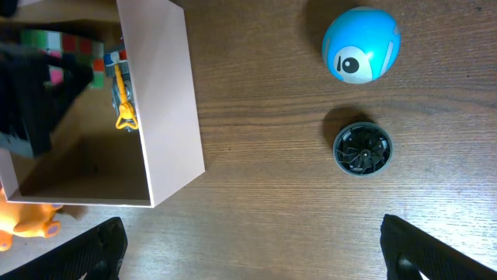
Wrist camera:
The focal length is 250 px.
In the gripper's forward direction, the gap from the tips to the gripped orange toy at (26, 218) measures 19.0 cm.
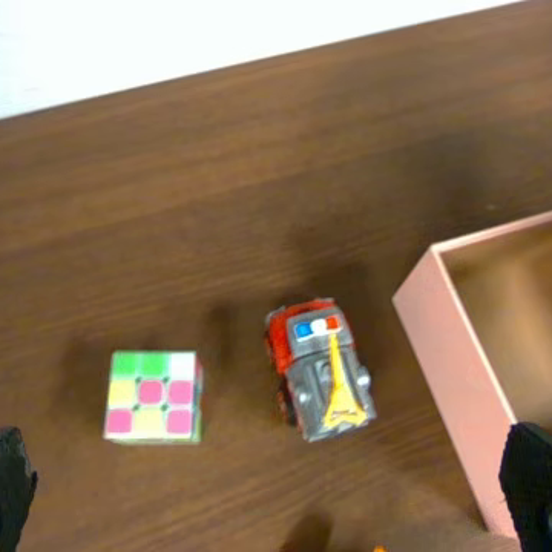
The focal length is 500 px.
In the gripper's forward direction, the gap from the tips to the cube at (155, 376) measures 20.1 cm.
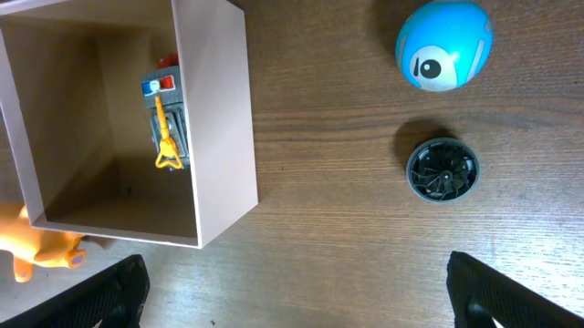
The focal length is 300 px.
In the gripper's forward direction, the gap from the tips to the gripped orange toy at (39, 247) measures 19.6 cm.
